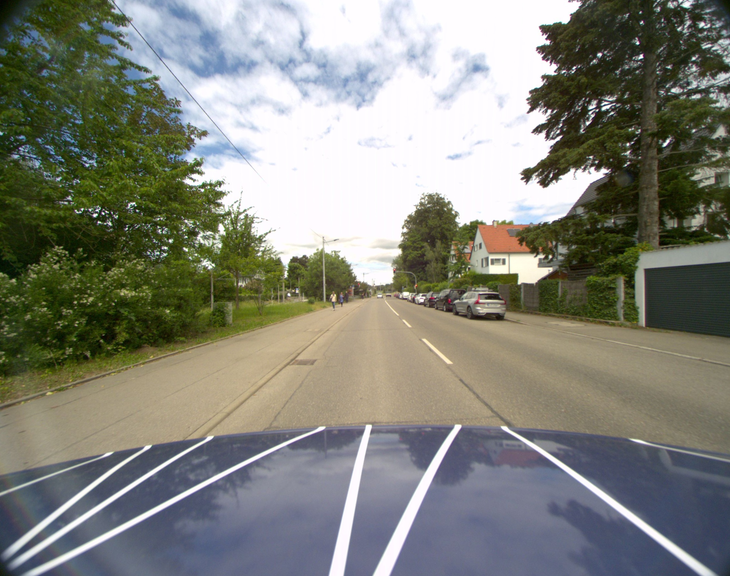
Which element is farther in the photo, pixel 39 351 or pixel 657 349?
pixel 657 349

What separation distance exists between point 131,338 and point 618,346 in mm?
14110

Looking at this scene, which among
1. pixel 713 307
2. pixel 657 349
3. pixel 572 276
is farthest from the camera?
pixel 572 276

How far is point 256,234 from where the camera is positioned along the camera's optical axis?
18497 millimetres

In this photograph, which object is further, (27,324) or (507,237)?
(507,237)

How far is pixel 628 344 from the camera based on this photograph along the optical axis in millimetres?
8391

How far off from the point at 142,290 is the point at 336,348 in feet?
18.9

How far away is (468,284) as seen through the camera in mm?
29344

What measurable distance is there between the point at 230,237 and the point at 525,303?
65.1 ft

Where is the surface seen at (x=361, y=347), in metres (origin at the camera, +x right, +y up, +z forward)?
(-0.10, -1.83, 8.13)

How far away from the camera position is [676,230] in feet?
54.8

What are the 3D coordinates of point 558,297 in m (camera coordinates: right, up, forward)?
(10.71, -0.55, 14.38)

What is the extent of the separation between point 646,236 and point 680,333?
657cm

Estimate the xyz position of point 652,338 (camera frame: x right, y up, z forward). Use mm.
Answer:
(10223, -1783, 9162)

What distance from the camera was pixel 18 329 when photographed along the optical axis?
4.74 metres

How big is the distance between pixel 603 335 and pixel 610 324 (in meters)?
1.55

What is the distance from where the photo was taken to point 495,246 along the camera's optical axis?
38.3m

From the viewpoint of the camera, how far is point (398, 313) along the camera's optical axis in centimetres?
2110

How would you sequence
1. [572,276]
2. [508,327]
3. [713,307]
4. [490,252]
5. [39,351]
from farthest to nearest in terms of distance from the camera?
[490,252]
[572,276]
[508,327]
[713,307]
[39,351]

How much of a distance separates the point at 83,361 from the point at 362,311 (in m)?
18.4

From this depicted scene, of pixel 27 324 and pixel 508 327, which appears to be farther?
pixel 508 327

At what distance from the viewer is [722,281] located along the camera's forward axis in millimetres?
8048

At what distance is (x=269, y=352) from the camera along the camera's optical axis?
7.41m
